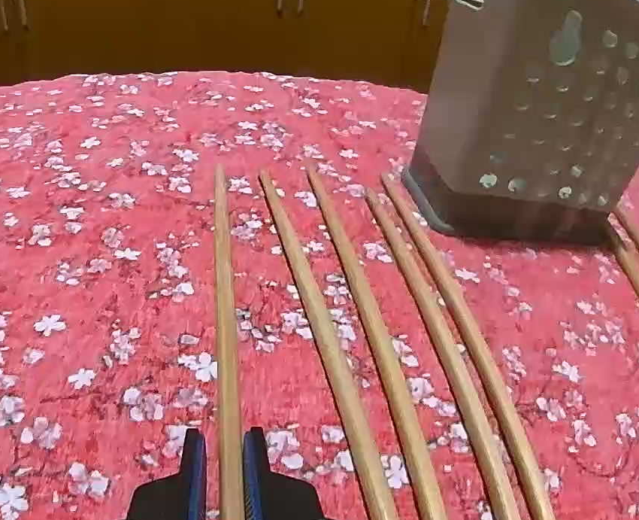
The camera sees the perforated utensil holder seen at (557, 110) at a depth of 0.186 m.
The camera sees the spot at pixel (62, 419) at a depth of 0.117 m.
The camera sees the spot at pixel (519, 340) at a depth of 0.181 m.
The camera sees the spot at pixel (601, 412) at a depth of 0.161 m.
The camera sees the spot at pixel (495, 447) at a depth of 0.137 m.
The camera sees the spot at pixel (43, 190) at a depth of 0.198 m.
